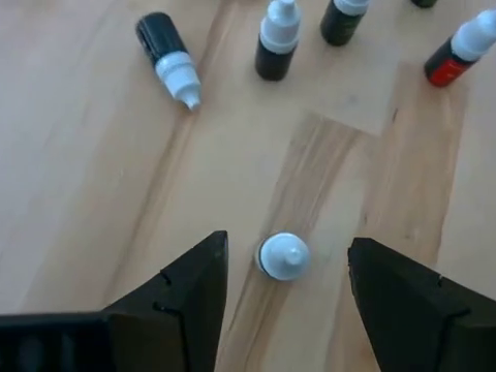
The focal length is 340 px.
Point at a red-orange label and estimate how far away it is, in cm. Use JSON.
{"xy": [448, 71], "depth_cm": 17.2}
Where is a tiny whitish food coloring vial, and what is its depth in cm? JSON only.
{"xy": [159, 37], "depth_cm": 15.4}
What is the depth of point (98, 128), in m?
0.160
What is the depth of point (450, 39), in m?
0.165
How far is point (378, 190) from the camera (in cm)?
16.8
